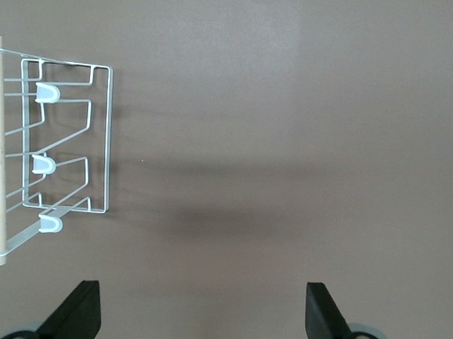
How far does the rack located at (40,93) sit to either side of the jaws? In centimeters, please.
19.0 centimetres left
How far in front of the tool tip does the rack sit along the gripper's axis, ignoring sideways offset? In centimeters, please.
roughly 21.9 centimetres
From the hand camera, give the rack's vertical offset from the gripper centerline. In centimeters, please.
11.1 centimetres up
